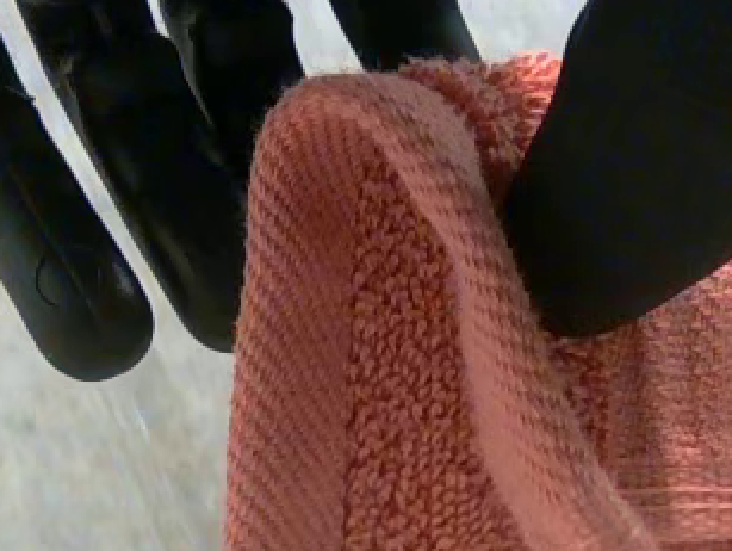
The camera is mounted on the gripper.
**Question:** What's the z-distance of the spot at [213, 387] from the camera in millimetres? Roughly is fine. Return JSON.
**Answer:** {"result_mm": 700}

**Question:** What's the camera depth reading for the spot at [70, 509] in millimetres? Roughly is fine. Return JSON.
**Answer:** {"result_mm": 626}

**Question:** Tell me how far into the scene the spot at [58, 416] sits, measured from the camera. Measure in millimetres. Roughly is fine. Return JSON.
**Answer:** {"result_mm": 646}

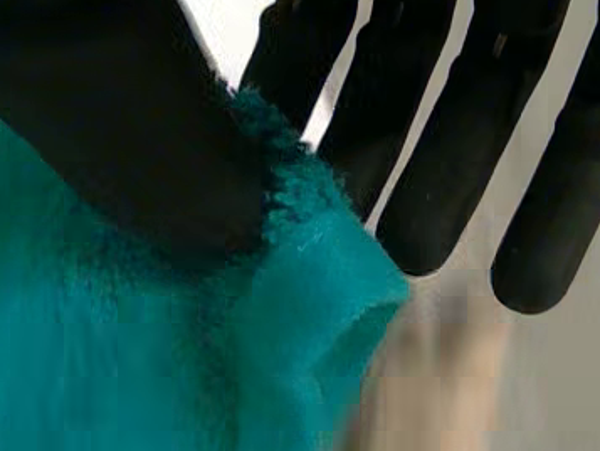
**Question:** What's the z-distance of the spot at [500, 221] from the camera in millimetres? Roughly is fine. Return JSON.
**Answer:** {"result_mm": 580}

**Question:** What's the camera depth reading for the spot at [521, 404] in millimetres? Roughly is fine. Return JSON.
**Answer:** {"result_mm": 586}

**Question:** Tell me how far into the scene the spot at [547, 342] sits, measured from the camera. Measure in millimetres. Roughly is fine. Return JSON.
**Answer:** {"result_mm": 572}

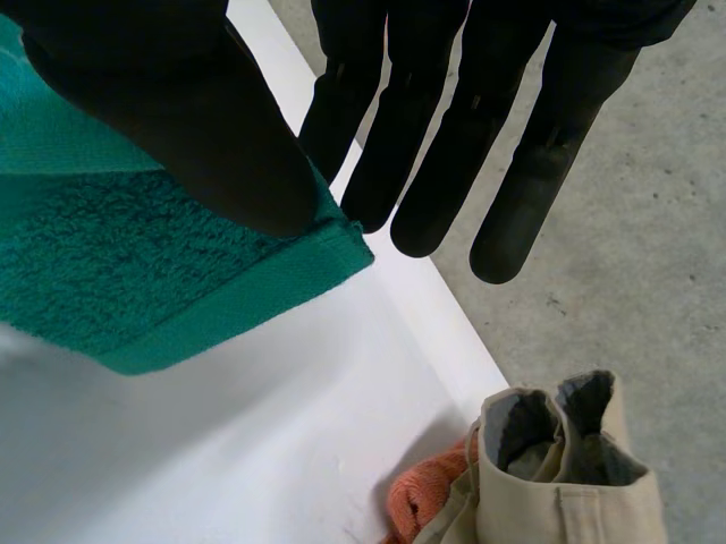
**Question:** What's the z-distance of the spot at [272, 449] from the camera in millimetres? Roughly is fine. Return JSON.
**Answer:** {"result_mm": 250}

**Question:** What's the camera depth reading for the spot at [170, 71] in millimetres? Roughly is fine. Return JSON.
**Answer:** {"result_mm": 61}

**Question:** Tell me how far into the scene the spot at [310, 469] sits, measured from the camera. Measure in millimetres. Roughly is fine. Return JSON.
**Answer:** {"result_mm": 262}

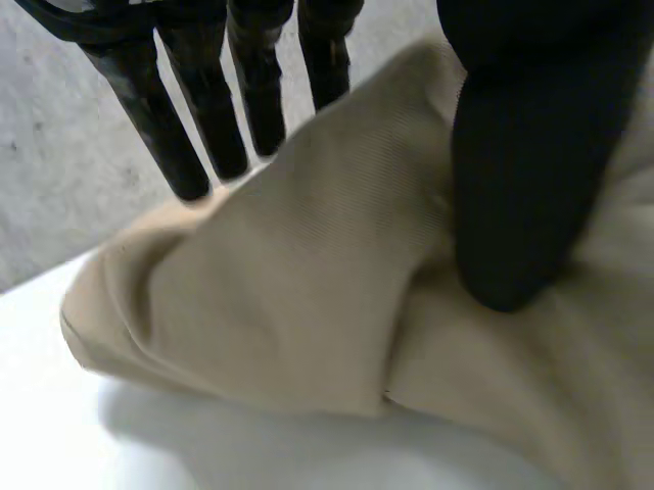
**Question:** What's the z-distance of the spot at [57, 130] from the camera in millimetres? Roughly is fine. Return JSON.
**Answer:** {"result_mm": 515}

**Question:** What's the camera depth reading for the spot at [73, 62] in millimetres? Roughly is fine. Return JSON.
**Answer:** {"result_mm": 525}

**Question:** Tell me how far into the scene the spot at [41, 231] sits, measured from the camera. Measure in millimetres. Roughly is fine. Return JSON.
**Answer:** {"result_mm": 507}

